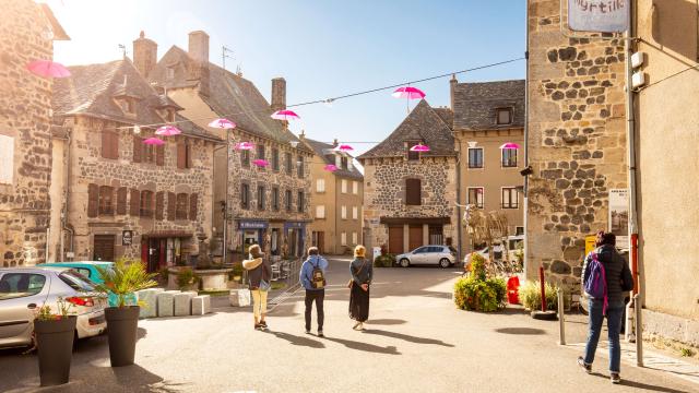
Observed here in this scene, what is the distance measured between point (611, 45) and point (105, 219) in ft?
71.3

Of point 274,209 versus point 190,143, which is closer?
point 190,143

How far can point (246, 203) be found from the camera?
37281 millimetres

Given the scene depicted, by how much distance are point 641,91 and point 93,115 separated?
72.2 feet

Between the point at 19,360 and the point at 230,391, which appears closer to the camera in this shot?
the point at 230,391

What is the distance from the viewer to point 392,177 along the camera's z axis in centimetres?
3869

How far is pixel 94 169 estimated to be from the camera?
2597cm

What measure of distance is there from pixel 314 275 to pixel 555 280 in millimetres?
5848

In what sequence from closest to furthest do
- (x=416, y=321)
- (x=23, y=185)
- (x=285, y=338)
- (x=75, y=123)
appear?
(x=285, y=338) < (x=416, y=321) < (x=23, y=185) < (x=75, y=123)

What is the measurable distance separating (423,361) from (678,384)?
3.19 meters

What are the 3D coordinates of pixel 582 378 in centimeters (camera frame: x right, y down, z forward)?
(293, 229, 742)

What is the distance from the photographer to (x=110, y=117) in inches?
1027

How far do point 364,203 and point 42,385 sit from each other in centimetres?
3236

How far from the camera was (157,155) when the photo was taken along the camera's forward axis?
29.6 metres

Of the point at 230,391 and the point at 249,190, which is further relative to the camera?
the point at 249,190

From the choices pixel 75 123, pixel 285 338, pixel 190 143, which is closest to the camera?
pixel 285 338

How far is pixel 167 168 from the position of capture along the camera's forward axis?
3016 cm

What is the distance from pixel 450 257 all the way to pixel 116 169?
18220 millimetres

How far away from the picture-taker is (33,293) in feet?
30.6

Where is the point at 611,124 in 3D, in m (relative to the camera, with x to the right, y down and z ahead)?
(5.78, -1.58, 13.05)

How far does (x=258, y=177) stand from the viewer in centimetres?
3897

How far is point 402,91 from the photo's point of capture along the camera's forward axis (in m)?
16.7

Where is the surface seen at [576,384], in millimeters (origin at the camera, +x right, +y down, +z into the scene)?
(2727, 2267, 7102)
